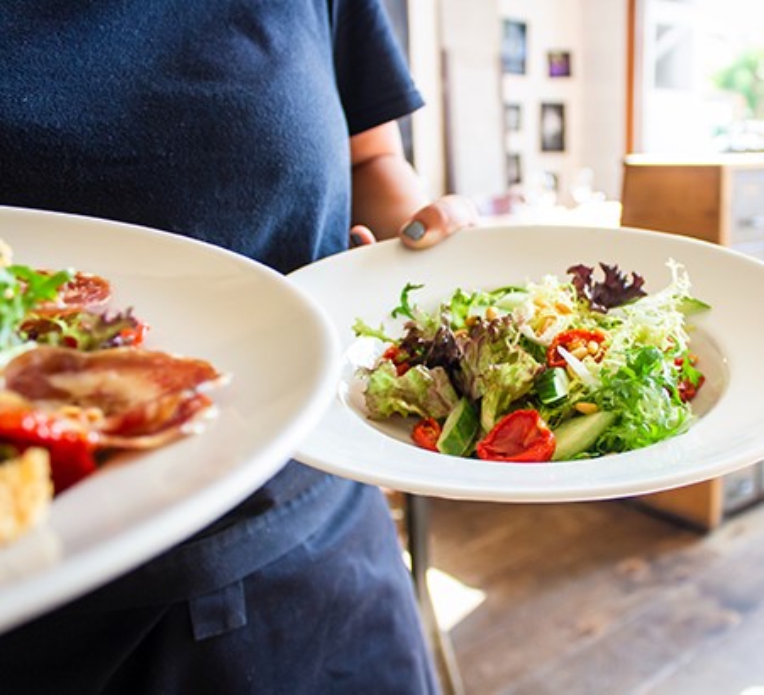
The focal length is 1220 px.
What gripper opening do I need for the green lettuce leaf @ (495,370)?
~43 mm
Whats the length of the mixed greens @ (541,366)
~177 mm
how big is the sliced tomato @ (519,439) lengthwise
~38 mm
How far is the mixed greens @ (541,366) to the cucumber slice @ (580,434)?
~59 mm
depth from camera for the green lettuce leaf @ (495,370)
~648 mm
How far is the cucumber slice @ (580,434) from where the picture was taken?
~617 mm
